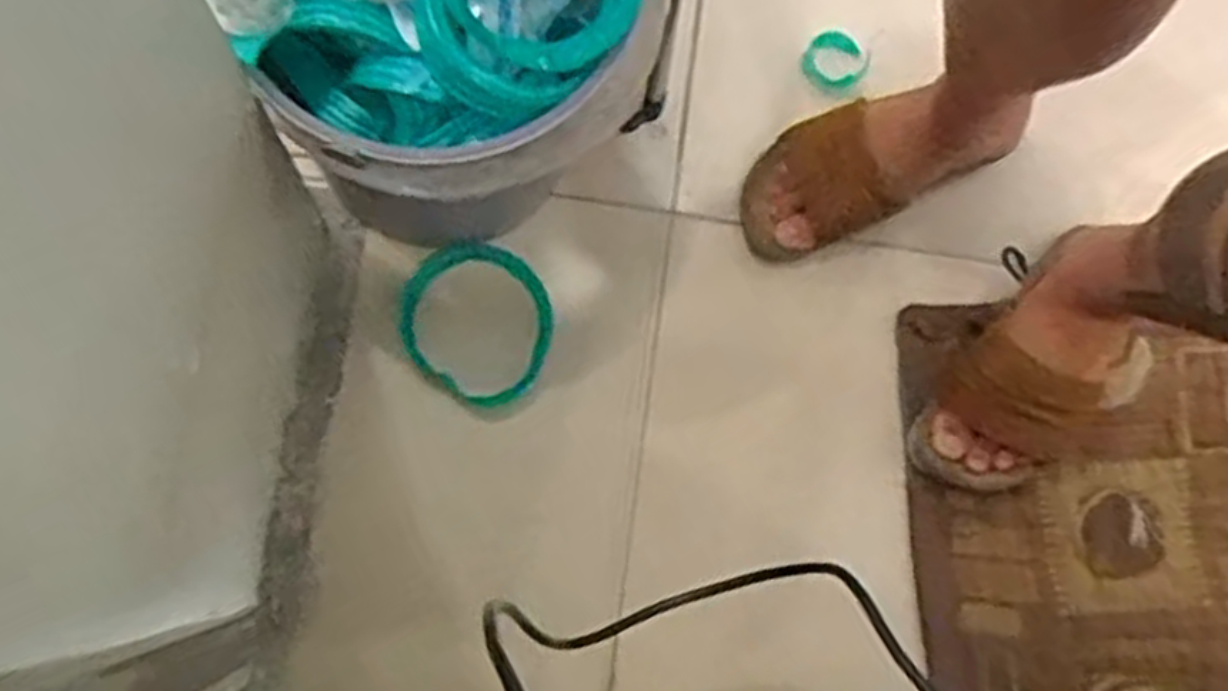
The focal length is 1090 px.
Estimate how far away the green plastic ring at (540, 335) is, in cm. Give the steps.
Edges: (477, 242), (477, 410)
Physical span ≈ 13.7 cm
Span in pixels = 410 − 242 = 168 px
Depth = focal length × physical span / span in pixels = 1090 × 13.7 / 168 = 88.9 cm
